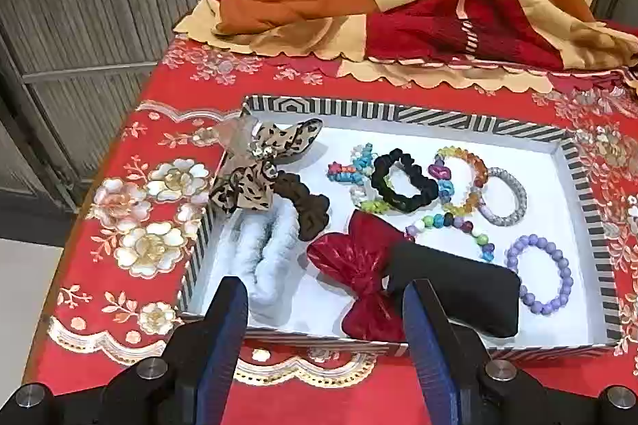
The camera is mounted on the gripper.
Measure the red satin bow located at (353, 257) to the black scrunchie located at (383, 164), straight line. -> Looks like 9.9cm.
Width of the black scrunchie located at (383, 164) please. -> That'd be about 5.9cm.
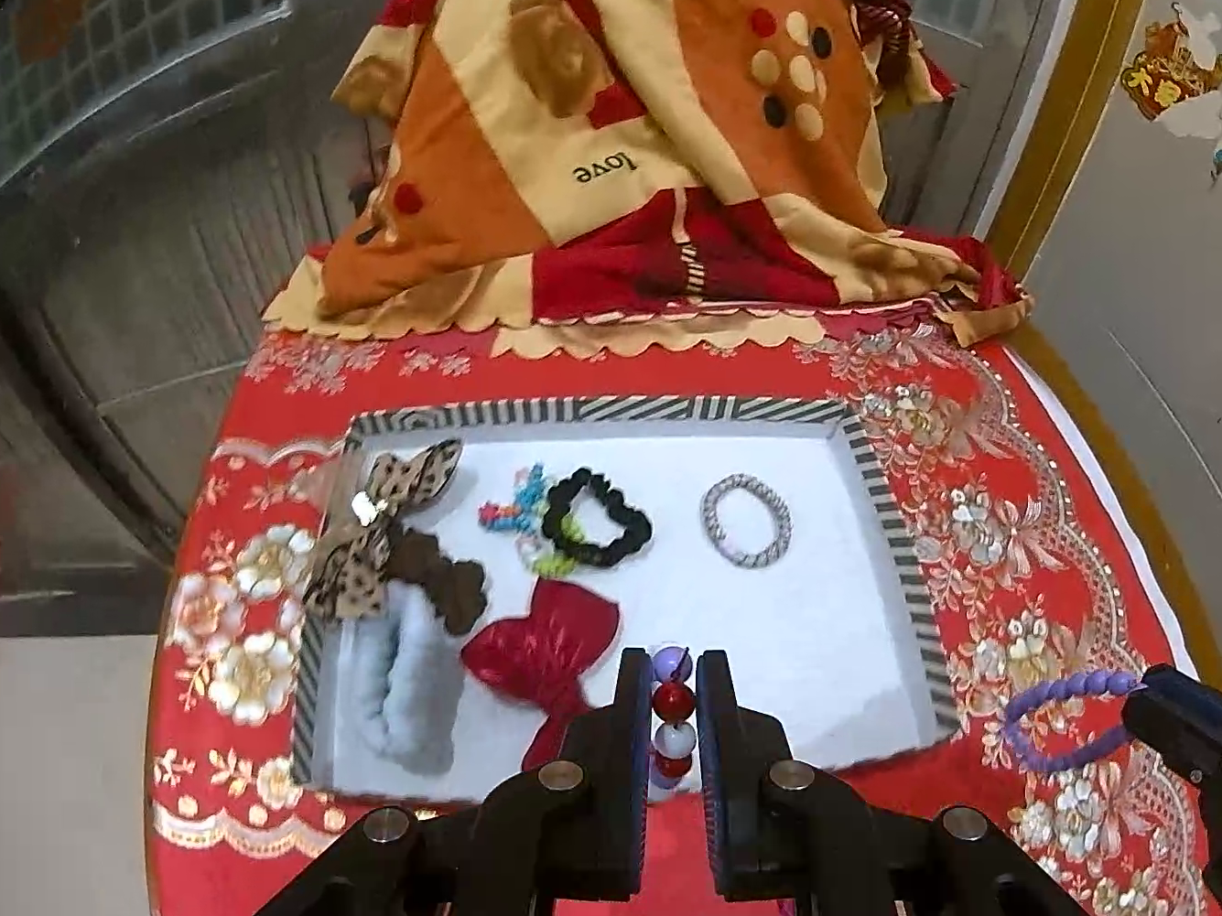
Measure the tray located at (831, 641) to the black scrunchie located at (638, 529), straight line. -> Looks like 12.7cm.
